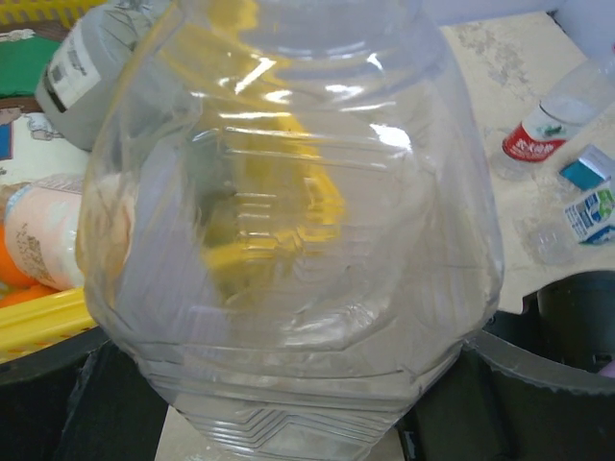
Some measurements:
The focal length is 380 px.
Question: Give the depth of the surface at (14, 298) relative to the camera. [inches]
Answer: Close to 13.6 inches.

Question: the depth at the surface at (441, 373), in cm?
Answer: The surface at (441, 373) sits about 9.9 centimeters away.

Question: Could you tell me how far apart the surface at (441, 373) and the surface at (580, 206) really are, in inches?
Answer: It comes to 17.8 inches.

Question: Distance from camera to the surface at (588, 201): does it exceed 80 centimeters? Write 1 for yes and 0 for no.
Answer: 0

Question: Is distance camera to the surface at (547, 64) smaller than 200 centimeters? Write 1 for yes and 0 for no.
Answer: 1

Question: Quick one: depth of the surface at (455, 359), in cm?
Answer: About 9.3 centimeters.

